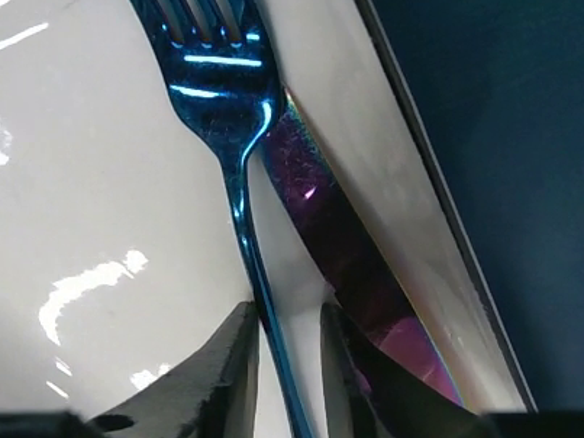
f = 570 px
### Between the blue fork at (220, 74) and the iridescent utensil at (339, 242), which sits closer to the tool tip?
The iridescent utensil is the nearer one.

